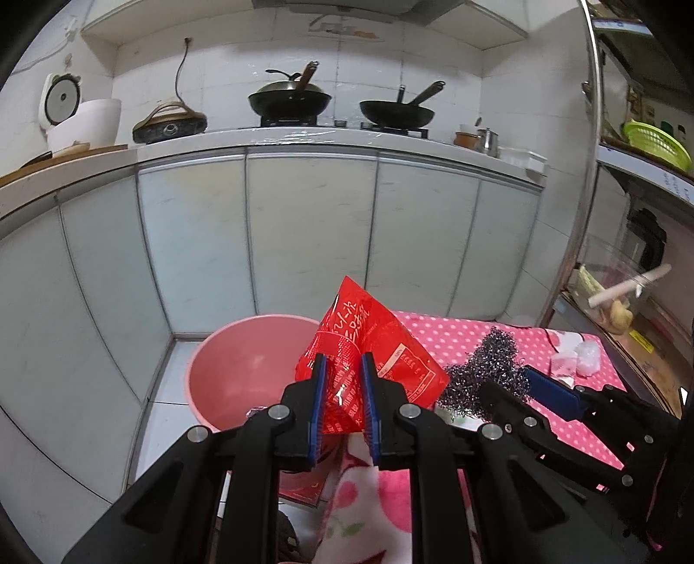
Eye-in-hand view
> Give a pixel on a pink bin, and its distance along the optical axis in centimetres. Not visible? Then just say 'can't see it'.
(243,369), 40.0 cm
> Give me the depth of the red snack wrapper. Not visible? Then just say 'can't see it'.
Around 13.9 cm.
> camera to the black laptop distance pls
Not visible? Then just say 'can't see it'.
can't see it
